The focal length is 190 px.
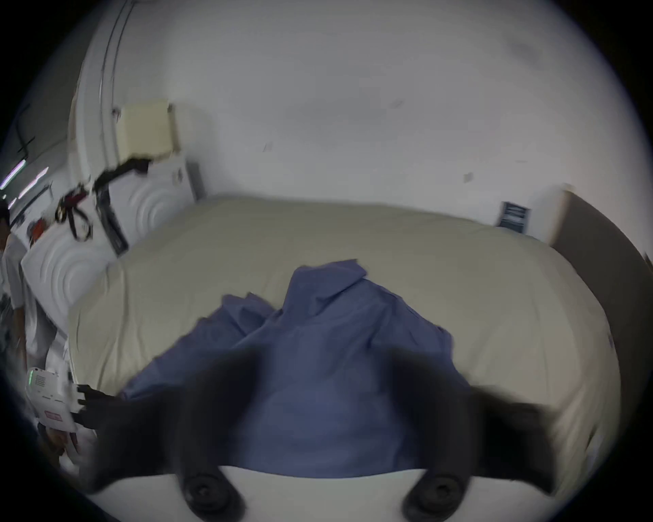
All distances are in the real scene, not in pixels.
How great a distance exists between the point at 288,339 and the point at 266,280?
0.21m

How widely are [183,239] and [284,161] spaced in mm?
607

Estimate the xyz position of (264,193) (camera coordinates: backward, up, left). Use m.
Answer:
(-1.030, 0.388, 0.355)

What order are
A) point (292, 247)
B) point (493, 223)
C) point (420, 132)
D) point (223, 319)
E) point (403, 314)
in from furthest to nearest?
point (493, 223) > point (420, 132) > point (292, 247) > point (223, 319) > point (403, 314)

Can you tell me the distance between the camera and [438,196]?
737 mm

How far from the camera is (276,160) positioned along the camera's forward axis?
0.89 meters

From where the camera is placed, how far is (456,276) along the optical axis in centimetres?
40.4

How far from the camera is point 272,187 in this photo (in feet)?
3.25

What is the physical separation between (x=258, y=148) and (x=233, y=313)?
0.93m

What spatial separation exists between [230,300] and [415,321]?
338 mm

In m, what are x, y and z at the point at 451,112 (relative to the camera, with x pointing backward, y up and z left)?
(-0.516, 0.600, -0.502)

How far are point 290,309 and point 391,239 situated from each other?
1.284 feet

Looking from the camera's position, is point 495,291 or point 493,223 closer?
point 495,291

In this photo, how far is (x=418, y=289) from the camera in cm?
37.8

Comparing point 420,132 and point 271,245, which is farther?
point 420,132

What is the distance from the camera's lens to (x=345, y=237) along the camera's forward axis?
1.861 ft

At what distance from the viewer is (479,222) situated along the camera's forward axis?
2.347 feet

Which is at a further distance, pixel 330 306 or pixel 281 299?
pixel 281 299

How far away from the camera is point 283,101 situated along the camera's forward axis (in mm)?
696

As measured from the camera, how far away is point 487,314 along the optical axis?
303mm

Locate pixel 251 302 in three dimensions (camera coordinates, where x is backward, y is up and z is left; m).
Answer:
(-0.354, -0.080, 0.146)

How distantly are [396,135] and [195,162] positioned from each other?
1294 mm

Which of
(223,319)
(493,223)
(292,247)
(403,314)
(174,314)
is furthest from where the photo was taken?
(493,223)
